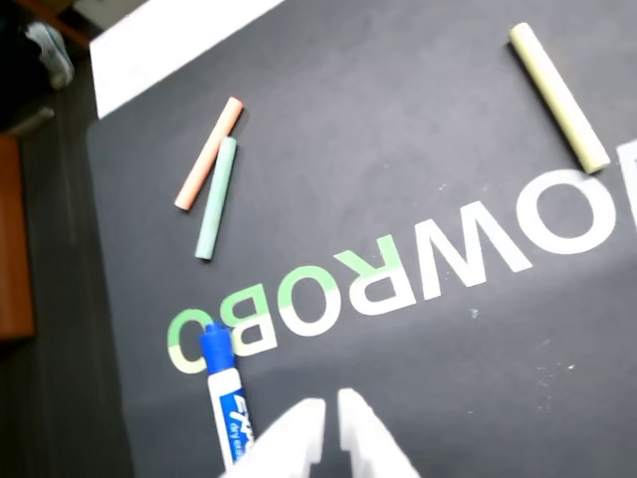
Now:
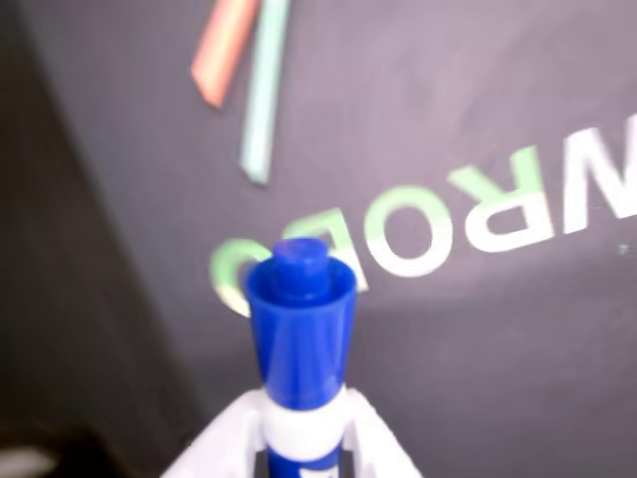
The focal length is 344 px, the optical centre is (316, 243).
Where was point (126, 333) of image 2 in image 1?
[99, 389]
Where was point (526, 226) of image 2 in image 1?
[394, 294]
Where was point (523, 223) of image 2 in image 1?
[392, 292]
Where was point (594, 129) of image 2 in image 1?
[433, 220]
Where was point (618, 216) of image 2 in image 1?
[465, 285]
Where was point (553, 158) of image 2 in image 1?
[406, 241]
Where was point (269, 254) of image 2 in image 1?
[210, 321]
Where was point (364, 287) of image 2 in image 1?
[275, 345]
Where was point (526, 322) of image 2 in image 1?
[406, 382]
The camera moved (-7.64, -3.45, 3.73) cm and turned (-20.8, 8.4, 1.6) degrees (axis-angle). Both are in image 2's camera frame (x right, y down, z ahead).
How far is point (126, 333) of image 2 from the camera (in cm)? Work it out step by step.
In image 1: (99, 389)
Lens distortion: small
Without the rotation = (99, 389) rotated by (20.8, -8.4, -1.6) degrees = (48, 270)
Disparity in x = 48 - 126 = -78 px
Pixels from centre = 48 - 316 = -268 px
Depth = (focal length * move right - pixels from centre * move ahead) / disparity = (344 * (-7.64) - (-268) * 3.73) / (-78) = (-2628.16 - (-999.64)) / (-78) = -1628.52 / (-78) = 20.9 cm
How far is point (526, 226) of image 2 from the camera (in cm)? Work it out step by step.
In image 1: (394, 294)
Lens distortion: small
Without the rotation = (394, 294) rotated by (20.8, -8.4, -1.6) degrees = (342, 166)
Disparity in x = 342 - 526 = -184 px
Pixels from centre = 342 - 316 = 26 px
Depth = (focal length * move right - pixels from centre * move ahead) / disparity = (344 * (-7.64) - 26 * 3.73) / (-184) = (-2628.16 - 96.98) / (-184) = -2725.14 / (-184) = 14.8 cm
